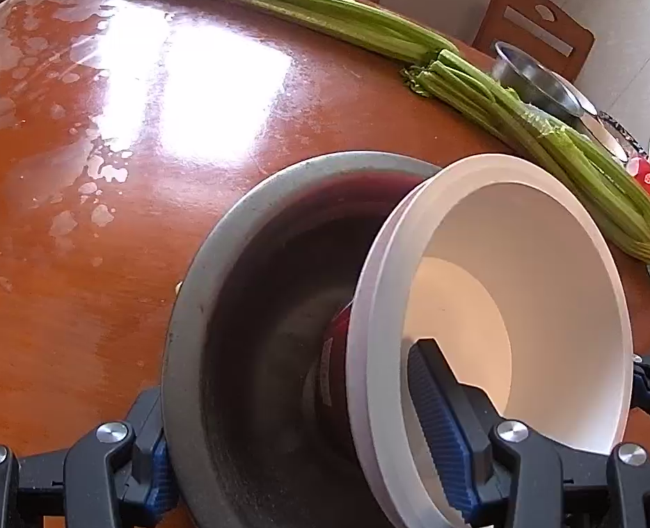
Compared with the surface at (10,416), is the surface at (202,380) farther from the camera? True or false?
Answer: false
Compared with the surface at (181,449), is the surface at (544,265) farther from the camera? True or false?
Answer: true
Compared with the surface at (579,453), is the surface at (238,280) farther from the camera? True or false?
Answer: true
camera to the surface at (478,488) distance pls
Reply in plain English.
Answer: Roughly 7.0 cm from the viewpoint.
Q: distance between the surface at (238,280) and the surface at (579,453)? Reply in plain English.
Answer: About 8.9 cm.
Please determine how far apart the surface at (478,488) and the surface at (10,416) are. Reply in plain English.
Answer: Looks like 18.2 cm.
